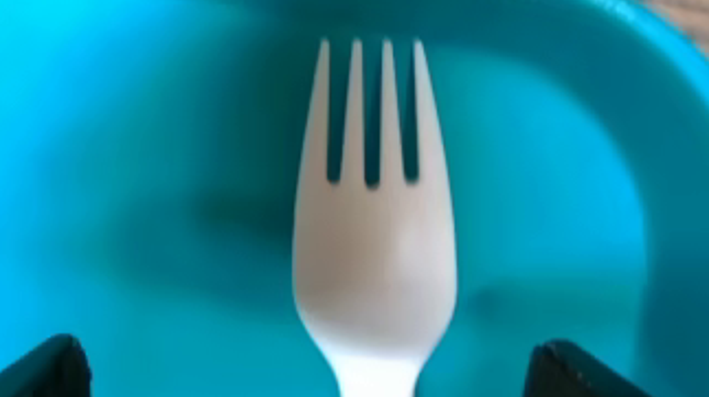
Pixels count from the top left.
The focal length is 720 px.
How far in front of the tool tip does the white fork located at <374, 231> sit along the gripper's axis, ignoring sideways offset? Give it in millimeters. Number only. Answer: 24
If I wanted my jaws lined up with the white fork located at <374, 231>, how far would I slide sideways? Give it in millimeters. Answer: right by 11
